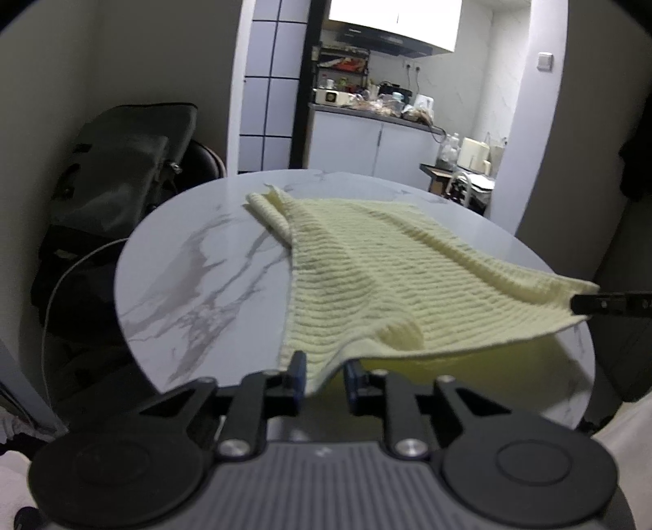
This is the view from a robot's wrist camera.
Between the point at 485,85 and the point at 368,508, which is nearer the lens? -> The point at 368,508
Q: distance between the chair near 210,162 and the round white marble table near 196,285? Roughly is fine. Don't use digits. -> Sixty-two centimetres
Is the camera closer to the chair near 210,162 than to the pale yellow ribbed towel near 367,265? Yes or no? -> No
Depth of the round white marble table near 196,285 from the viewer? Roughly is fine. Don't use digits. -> Twenty-three centimetres
